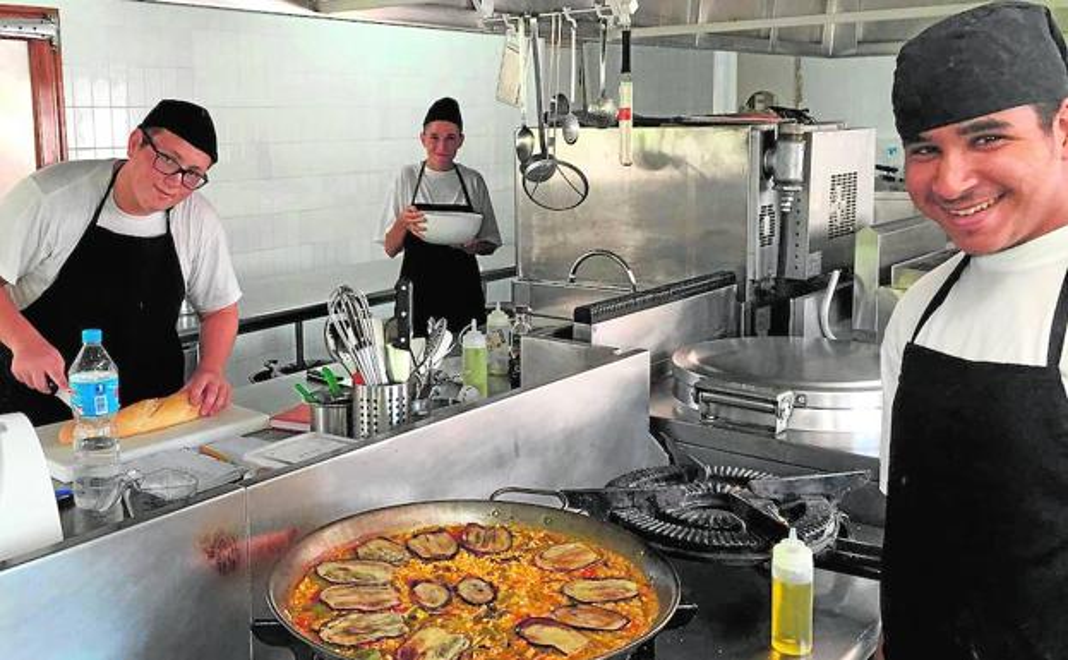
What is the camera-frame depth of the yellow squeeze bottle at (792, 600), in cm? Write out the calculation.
Edge pixels: (792, 527), (792, 657)
Actual size parallel to the image plane ≈ 20.5 cm
Size in pixels = 657 − 527 = 130 px
Focal length ≈ 1070 px
Depth = focal length × actual size / size in pixels = 1070 × 20.5 / 130 = 168.7 cm
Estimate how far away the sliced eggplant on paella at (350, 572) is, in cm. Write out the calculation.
Edge pixels: (315, 571), (394, 571)
Actual size parallel to the image plane ≈ 12.3 cm
Size in pixels = 394 − 315 = 79 px
Depth = focal length × actual size / size in pixels = 1070 × 12.3 / 79 = 166.6 cm
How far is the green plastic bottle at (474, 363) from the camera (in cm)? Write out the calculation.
Edge pixels: (474, 320), (474, 391)
Actual size parallel to the image plane ≈ 18.9 cm
Size in pixels = 391 − 320 = 71 px
Depth = focal length × actual size / size in pixels = 1070 × 18.9 / 71 = 284.8 cm
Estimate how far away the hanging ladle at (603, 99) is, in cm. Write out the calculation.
Edge pixels: (607, 21), (607, 125)
Actual size parallel to the image plane ≈ 37.5 cm
Size in pixels = 125 − 21 = 104 px
Depth = focal length × actual size / size in pixels = 1070 × 37.5 / 104 = 385.8 cm
